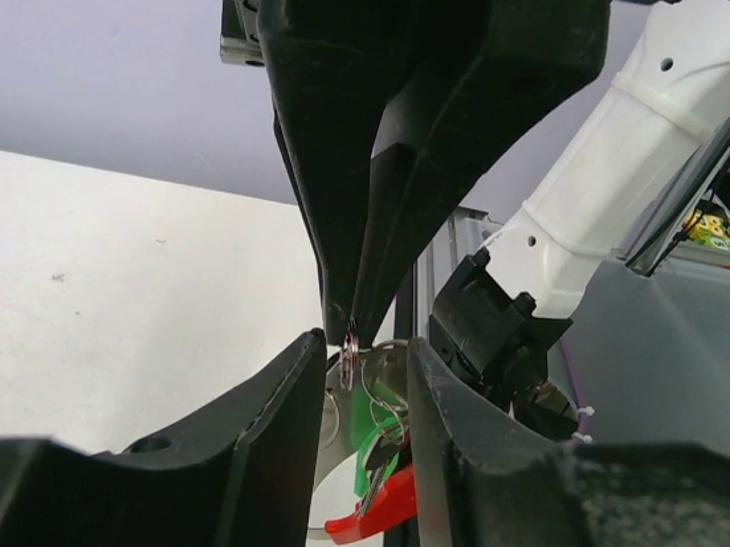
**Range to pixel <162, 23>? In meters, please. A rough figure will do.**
I'd say 0.56 m.

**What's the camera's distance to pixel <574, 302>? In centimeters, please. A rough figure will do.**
Its depth is about 35 cm.

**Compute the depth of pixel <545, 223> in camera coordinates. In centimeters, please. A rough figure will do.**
Depth: 33 cm.

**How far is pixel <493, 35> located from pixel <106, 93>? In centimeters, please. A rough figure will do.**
About 65 cm, straight-line.

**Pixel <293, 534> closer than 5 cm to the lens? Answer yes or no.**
No.

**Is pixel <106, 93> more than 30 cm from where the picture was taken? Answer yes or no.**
Yes.

